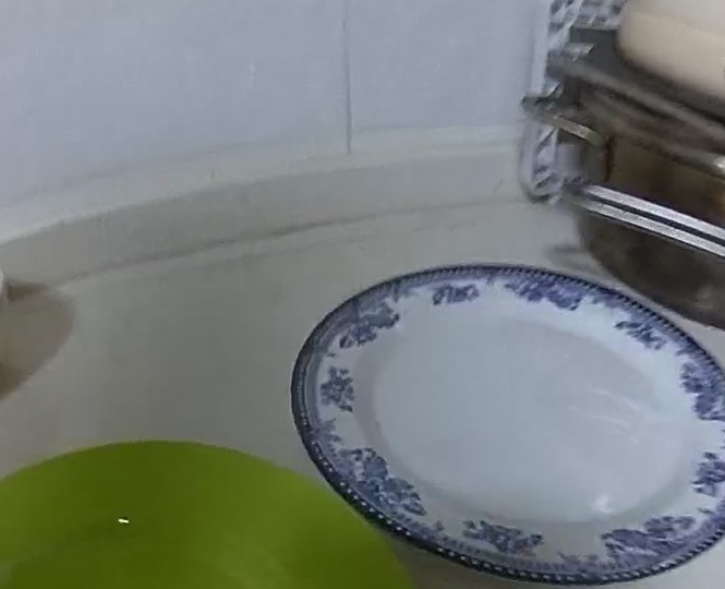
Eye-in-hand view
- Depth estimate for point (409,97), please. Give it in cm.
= 46.7
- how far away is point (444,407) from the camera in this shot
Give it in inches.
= 12.1
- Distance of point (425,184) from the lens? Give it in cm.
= 48.8
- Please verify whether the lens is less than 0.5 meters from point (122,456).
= yes
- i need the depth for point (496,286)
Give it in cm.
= 38.4
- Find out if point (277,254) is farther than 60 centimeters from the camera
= no
